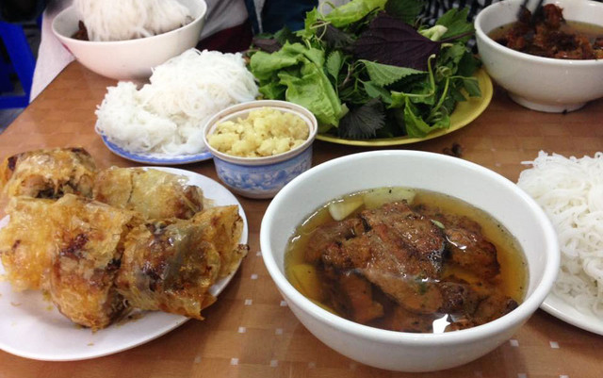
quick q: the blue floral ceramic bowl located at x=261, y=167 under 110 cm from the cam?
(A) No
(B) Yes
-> (B)
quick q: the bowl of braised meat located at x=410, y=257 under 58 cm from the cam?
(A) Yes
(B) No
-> (A)
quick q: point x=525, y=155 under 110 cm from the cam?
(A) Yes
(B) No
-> (A)
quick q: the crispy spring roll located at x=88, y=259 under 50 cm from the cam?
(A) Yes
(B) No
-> (A)
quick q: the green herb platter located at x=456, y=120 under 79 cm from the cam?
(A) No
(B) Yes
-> (B)
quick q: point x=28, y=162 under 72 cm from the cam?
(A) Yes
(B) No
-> (A)
